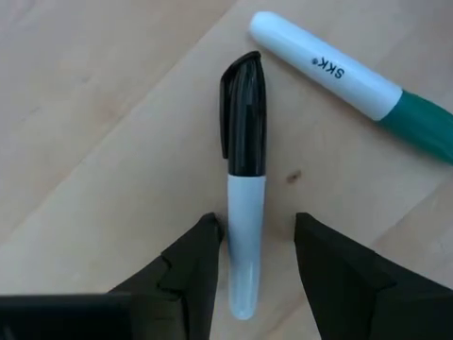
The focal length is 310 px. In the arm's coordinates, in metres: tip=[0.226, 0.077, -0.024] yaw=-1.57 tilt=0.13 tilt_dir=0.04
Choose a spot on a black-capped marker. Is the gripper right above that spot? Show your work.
Black-capped marker: pixel (243, 175)
Spot straight below the gripper: (252, 226)
Error right in the image ~ -0.004 m
Error up in the image ~ 0.022 m
Image right, in the arm's axes = (cos(yaw), sin(yaw)) = (cos(-1.57), sin(-1.57)) = (0.001, -1.000)
Image up, in the arm's axes = (-sin(yaw), cos(yaw)) = (1.000, 0.001)
Move = error right * image right + error up * image up = -0.004 * (0.001, -1.000) + 0.022 * (1.000, 0.001) = (0.022, 0.004) m
Goal = tip + move = (0.226, 0.077) + (0.022, 0.004) = (0.248, 0.081) m
Distance to move = sqrt(0.022**2 + 0.004**2) = 0.022 m
Lined up (within 0.02 m)? 0.022 >= 0.02, so no
